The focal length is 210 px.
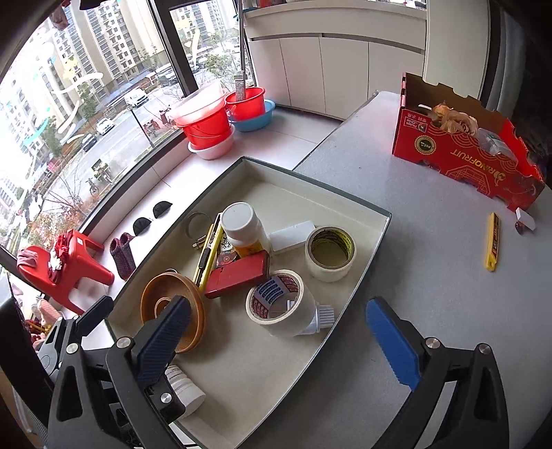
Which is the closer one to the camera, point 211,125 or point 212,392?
point 212,392

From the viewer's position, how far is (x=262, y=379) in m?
0.16

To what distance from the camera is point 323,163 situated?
0.29m

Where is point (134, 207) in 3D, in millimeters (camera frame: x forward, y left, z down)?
(1187, 974, -193)

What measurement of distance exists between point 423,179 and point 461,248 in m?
0.12

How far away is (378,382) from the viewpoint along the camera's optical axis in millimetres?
144

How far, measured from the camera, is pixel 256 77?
128.7cm

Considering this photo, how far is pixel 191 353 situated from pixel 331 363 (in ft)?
0.45

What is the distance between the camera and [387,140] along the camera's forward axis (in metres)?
0.31

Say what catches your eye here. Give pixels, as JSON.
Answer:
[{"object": "yellow knife", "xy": [492, 241]}, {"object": "tray", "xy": [359, 269]}]

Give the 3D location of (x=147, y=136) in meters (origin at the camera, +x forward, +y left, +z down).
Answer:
(1.110, 0.878, -0.667)

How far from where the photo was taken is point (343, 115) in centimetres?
114.0

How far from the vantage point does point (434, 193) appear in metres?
0.24

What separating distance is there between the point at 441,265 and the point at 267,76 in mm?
1585

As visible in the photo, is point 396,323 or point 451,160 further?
point 451,160

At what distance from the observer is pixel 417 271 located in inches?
7.54

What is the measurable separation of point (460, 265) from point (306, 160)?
0.845 ft

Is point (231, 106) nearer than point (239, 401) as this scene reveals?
No
